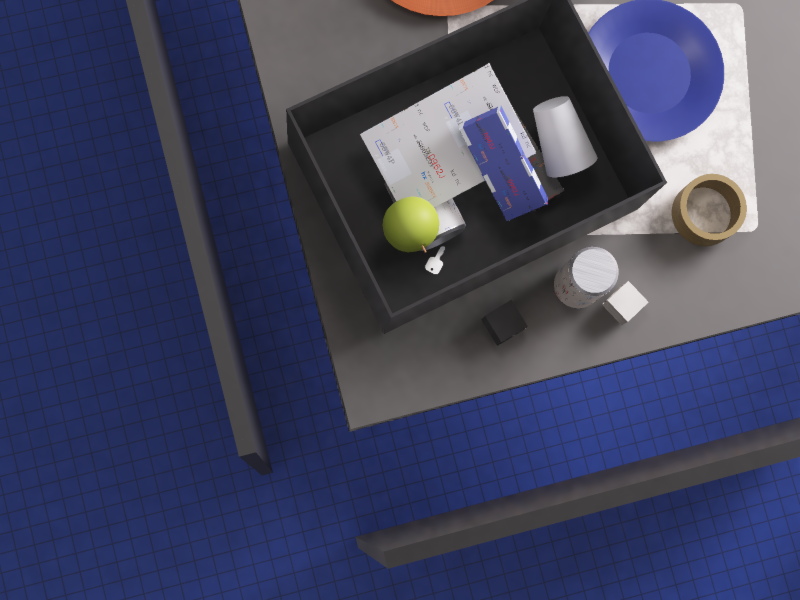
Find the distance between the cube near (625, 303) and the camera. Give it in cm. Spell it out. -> One hundred ninety-five centimetres.
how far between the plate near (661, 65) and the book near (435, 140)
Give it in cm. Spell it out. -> Thirty-eight centimetres.
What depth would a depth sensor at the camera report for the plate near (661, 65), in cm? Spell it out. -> Two hundred four centimetres.
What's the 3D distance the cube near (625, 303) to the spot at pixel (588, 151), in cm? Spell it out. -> Twenty-two centimetres.
